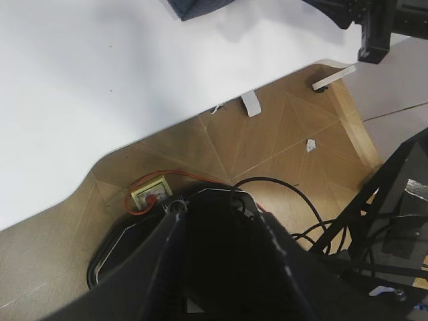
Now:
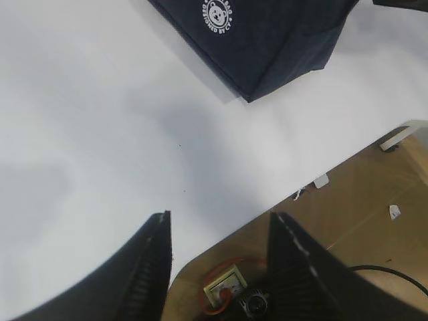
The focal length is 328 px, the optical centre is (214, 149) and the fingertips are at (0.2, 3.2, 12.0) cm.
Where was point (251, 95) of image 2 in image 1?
[186, 15]
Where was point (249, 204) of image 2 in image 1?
[172, 110]
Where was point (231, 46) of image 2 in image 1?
out of view
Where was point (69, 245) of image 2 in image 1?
out of view
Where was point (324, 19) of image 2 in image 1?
out of view
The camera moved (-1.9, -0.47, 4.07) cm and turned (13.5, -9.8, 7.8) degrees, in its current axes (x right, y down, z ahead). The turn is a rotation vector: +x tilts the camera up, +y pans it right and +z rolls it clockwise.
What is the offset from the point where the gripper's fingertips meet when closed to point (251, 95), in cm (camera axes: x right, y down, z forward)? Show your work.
Match in image 1: (186, 15)
Lens distortion: small
Without the rotation = (186, 15) rotated by (-13.5, 9.8, -7.8) degrees = (231, 100)
Parallax in x = 231 - 251 = -20 px
Pixels from centre = 231 - 214 = 17 px
Depth = (focal length · move right - pixels from centre · move ahead) / parallax = (328 · (-1.9) - 17 · 4.07) / (-20) = (-623.2 - 69.19) / (-20) = -692.39 / (-20) = 34.6 cm
Right of the camera = (x - centre x) · depth / focal length = (251 - 214) · 34.6 / 328 = 3.9 cm
Down from the camera = (y - centre y) · depth / focal length = (95 - 149) · 34.6 / 328 = -5.7 cm
Offset = (right, down, depth) - fingertips = (3.9, -5.7, 34.6) - (0.2, 3.2, 12.0) = (3.7, -8.9, 22.6) cm
Would the fingertips close on that exact spot? no
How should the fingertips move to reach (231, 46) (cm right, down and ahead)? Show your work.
Match in image 1: out of view, so can't triangulate
Depth ≈ 32.1 cm
Right of the camera = (x - centre x) · depth / focal length = (231 - 214) · 32.1 / 328 = 1.7 cm
Down from the camera = (y - centre y) · depth / focal length = (46 - 149) · 32.1 / 328 = -10.1 cm
Offset = (right, down, depth) - fingertips = (1.7, -10.1, 32.1) - (0.2, 3.2, 12.0) = (1.5, -13.3, 20.1) cm
Would the fingertips close on that exact spot? no
